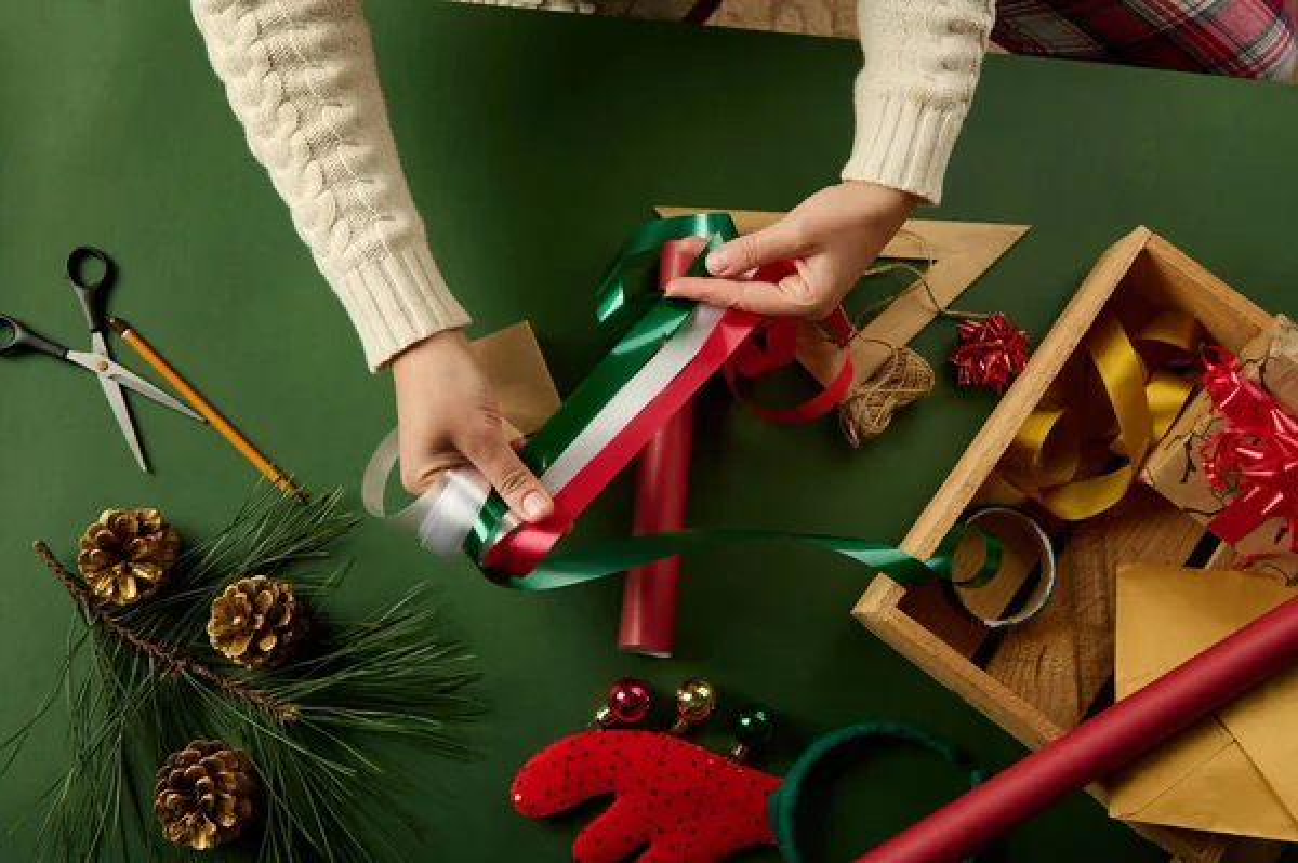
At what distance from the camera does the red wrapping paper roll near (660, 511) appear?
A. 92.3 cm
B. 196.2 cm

A

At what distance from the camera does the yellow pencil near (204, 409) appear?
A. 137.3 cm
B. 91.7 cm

B

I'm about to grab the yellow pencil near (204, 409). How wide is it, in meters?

0.007 m.

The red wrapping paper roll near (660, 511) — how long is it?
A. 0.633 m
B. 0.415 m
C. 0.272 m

C

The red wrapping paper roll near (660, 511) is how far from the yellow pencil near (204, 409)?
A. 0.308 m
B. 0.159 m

A

